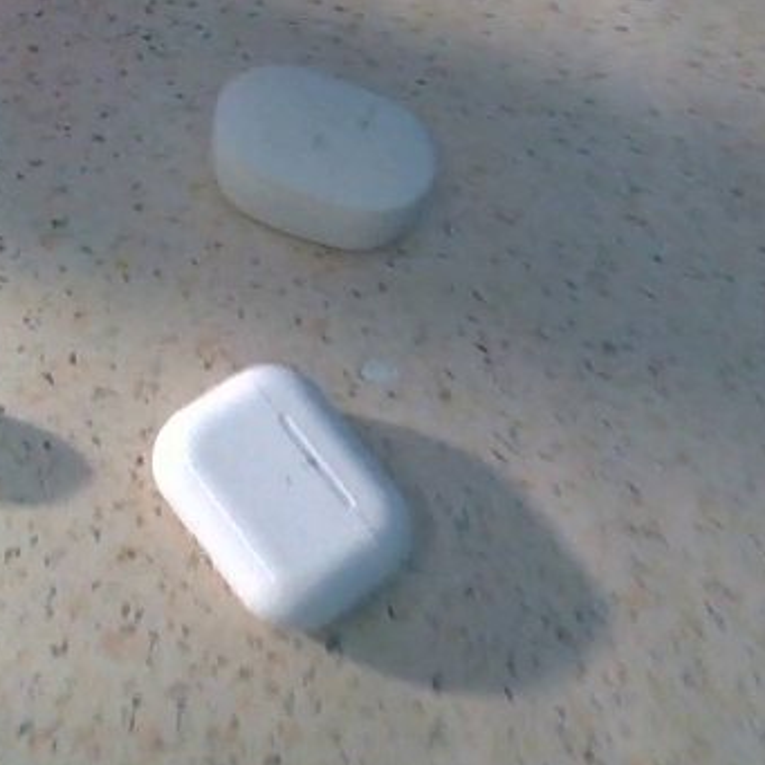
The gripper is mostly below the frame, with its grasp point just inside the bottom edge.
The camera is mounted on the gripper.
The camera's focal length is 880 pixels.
Input: quick check: the oval case at (324,153) left or right of the tool tip
Return JSON.
Output: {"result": "left"}
Input: How close are the fingertips to the square case at (281,490), distance-wise? Answer in cm. A rough figure will do. Return JSON.
Output: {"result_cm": 11}
Input: How far above or below the gripper's pointing line does the oval case at (324,153) sit in the in-hand camera? Answer in cm. A rough figure will do. Return JSON. Count up as positive.
Output: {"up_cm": 4}
